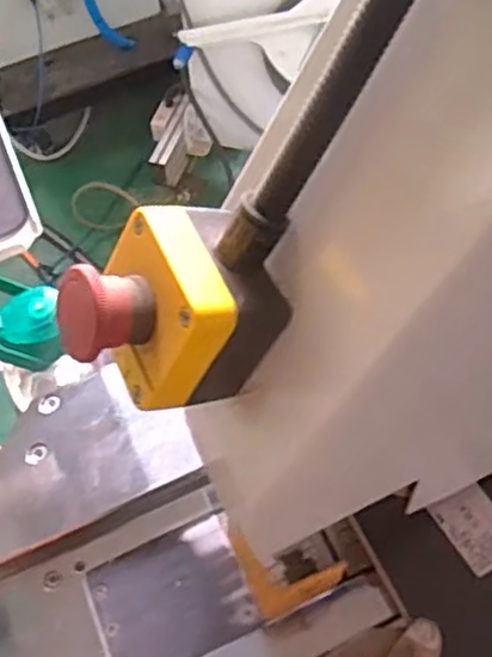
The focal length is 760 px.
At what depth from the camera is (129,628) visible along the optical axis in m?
0.518

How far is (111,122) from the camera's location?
2021mm

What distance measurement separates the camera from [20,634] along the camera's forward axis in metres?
0.515

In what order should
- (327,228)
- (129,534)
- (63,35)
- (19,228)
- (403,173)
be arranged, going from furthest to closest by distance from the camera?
1. (63,35)
2. (129,534)
3. (19,228)
4. (327,228)
5. (403,173)

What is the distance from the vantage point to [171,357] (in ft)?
0.999

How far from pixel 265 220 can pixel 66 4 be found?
180.4 centimetres

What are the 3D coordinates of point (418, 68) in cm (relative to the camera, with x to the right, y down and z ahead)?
(6.0, -9.1, 25.9)

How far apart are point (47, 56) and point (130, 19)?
260 mm

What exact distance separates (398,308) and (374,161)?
55 mm

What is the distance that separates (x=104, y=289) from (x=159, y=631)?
308 mm

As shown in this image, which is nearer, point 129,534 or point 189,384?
point 189,384

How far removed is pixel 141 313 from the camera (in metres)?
0.308

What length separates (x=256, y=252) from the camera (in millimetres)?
319

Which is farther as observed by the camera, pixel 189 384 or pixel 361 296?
pixel 189 384

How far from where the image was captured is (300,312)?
31.7cm

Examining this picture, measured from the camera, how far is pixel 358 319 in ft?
0.961

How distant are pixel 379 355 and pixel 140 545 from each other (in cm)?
31.7

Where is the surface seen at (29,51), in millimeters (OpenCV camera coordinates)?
(-560, -714, 1898)

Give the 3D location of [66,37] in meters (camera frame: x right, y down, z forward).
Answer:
(-0.468, -0.757, 1.911)

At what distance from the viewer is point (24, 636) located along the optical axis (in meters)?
0.515

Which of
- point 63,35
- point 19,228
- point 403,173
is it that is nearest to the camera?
point 403,173

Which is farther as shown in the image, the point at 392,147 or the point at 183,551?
the point at 183,551

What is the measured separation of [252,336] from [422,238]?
0.336ft
